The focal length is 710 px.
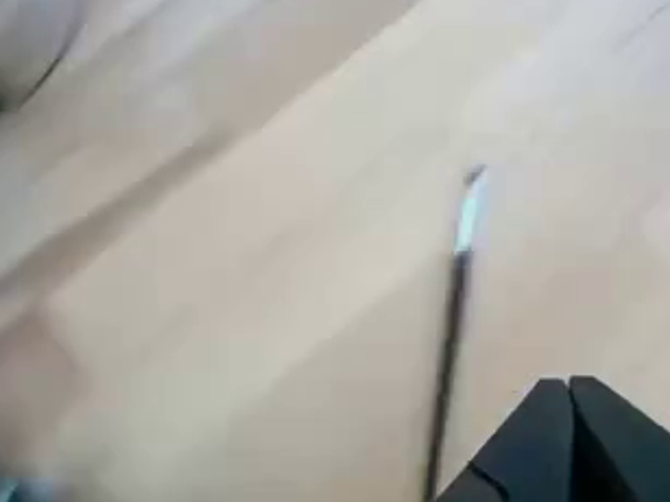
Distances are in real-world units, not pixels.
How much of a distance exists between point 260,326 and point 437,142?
0.334ft

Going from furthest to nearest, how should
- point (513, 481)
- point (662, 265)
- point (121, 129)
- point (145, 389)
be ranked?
1. point (121, 129)
2. point (145, 389)
3. point (662, 265)
4. point (513, 481)

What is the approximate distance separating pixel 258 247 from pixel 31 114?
0.113 meters

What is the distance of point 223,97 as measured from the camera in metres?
0.312

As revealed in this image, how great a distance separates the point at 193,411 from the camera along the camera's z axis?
0.930 ft

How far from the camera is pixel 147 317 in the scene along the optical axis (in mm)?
296

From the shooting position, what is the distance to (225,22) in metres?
0.320

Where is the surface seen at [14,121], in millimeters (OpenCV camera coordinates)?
(-129, -53, 327)

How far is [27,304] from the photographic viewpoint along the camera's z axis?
0.306 meters

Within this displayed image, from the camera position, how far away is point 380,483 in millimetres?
264

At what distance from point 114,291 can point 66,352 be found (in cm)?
2.9

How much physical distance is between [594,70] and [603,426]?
23.9cm

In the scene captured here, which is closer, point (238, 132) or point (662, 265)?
point (662, 265)

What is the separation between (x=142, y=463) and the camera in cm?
28.2

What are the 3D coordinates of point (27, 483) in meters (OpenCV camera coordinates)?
(-0.113, 0.088, 0.289)

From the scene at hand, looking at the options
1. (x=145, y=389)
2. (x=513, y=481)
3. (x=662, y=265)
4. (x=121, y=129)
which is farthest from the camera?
(x=121, y=129)

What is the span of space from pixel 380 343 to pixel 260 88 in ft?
0.390

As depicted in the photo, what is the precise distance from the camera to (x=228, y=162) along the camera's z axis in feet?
1.000

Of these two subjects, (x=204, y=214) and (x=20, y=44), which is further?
(x=20, y=44)

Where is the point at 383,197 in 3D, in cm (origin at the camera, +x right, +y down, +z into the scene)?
(2.0, -2.1, 28.9)

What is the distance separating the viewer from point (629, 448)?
0.073 metres

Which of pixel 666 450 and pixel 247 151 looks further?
pixel 247 151

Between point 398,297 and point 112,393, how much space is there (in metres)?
0.115
